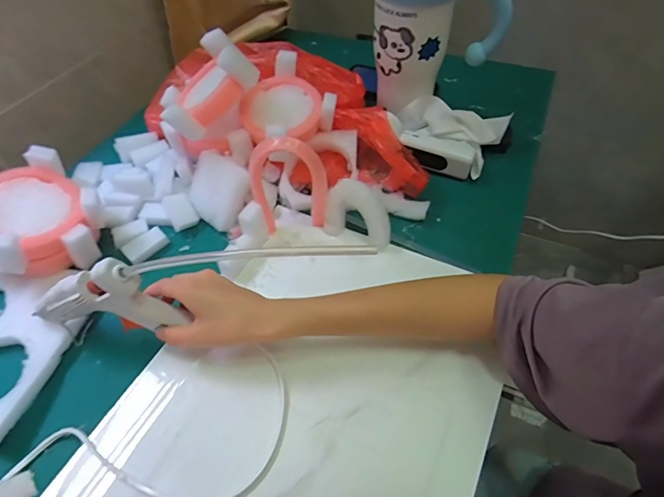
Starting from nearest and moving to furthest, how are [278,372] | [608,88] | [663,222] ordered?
[278,372]
[608,88]
[663,222]

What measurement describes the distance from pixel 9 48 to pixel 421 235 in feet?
2.02

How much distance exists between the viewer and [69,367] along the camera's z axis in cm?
41.7

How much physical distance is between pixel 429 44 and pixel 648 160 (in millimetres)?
898

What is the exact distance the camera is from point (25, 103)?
64.6cm

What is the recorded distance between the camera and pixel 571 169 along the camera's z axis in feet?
4.06

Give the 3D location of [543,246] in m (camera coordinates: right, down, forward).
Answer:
(0.680, -0.007, 1.404)

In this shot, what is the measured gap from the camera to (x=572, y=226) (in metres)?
1.33

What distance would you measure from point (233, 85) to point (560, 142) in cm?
104.2

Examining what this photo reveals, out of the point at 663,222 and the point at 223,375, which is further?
the point at 663,222

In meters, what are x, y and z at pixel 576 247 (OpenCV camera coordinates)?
(0.784, -0.003, 1.400)

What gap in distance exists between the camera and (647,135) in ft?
3.49

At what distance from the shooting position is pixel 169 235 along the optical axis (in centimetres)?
52.5

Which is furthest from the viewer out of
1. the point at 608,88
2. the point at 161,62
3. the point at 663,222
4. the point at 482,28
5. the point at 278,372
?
the point at 663,222

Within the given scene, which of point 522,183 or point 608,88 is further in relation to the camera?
point 608,88

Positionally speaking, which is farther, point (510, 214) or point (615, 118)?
point (615, 118)

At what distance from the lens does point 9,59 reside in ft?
2.00

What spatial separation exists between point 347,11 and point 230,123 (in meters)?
0.86

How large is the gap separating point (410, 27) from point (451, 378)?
388 millimetres

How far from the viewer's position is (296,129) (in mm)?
537

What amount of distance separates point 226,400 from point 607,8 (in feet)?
3.56

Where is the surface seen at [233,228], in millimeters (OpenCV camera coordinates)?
(-115, -24, 511)

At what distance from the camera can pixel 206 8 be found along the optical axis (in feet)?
2.93
